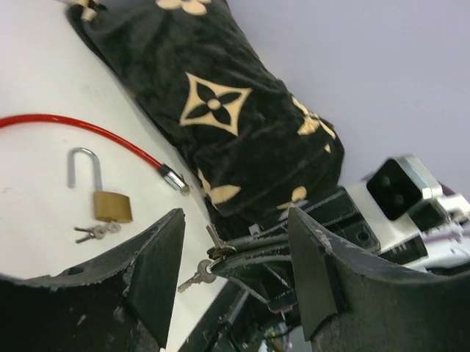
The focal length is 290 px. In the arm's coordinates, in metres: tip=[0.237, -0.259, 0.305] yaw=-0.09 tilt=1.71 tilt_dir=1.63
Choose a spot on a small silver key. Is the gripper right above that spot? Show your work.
Small silver key: pixel (206, 276)
Where the gripper would land: below the image
Offset right in the image ~ 0.032 m
Offset up in the image ~ 0.001 m
Image right, in the arm's axes = (cos(yaw), sin(yaw)) = (cos(-0.09), sin(-0.09)) = (0.996, -0.090)
Image up, in the arm's axes = (-sin(yaw), cos(yaw)) = (0.090, 0.996)
Move = offset right * image right + offset up * image up = 0.032 * (0.996, -0.090) + 0.001 * (0.090, 0.996) = (0.032, -0.002) m
Target = tip + move = (0.237, -0.259) + (0.032, -0.002) = (0.269, -0.261) m
Distance to move = sqrt(0.032**2 + (-0.002)**2) = 0.032 m
Lined up (within 0.02 m)? 0.032 >= 0.02, so no
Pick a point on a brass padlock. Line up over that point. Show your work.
Brass padlock: pixel (111, 205)
Where the gripper would land: below the image
Offset right in the image ~ 0.016 m
Offset up in the image ~ 0.208 m
Image right, in the arm's axes = (cos(yaw), sin(yaw)) = (cos(-0.09), sin(-0.09)) = (0.996, -0.090)
Image up, in the arm's axes = (-sin(yaw), cos(yaw)) = (0.090, 0.996)
Move = offset right * image right + offset up * image up = 0.016 * (0.996, -0.090) + 0.208 * (0.090, 0.996) = (0.035, 0.206) m
Target = tip + move = (0.237, -0.259) + (0.035, 0.206) = (0.272, -0.053) m
Distance to move = sqrt(0.035**2 + 0.206**2) = 0.209 m
Lined up to begin with (within 0.02 m)? 0.209 >= 0.02, so no
